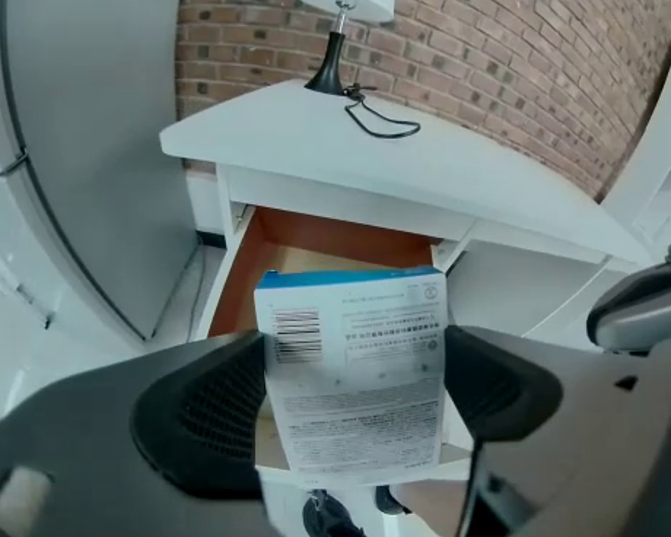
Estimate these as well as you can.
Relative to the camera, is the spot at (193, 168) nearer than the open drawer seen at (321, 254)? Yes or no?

no

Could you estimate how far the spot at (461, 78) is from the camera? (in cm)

I'd say 48.0 cm.

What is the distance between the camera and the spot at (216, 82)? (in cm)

It's roughly 50.8 cm from the lens.

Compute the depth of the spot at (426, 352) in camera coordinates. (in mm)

89 mm from the camera.

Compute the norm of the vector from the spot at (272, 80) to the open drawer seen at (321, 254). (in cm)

58.1 cm or so.

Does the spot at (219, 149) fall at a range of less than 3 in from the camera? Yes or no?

no

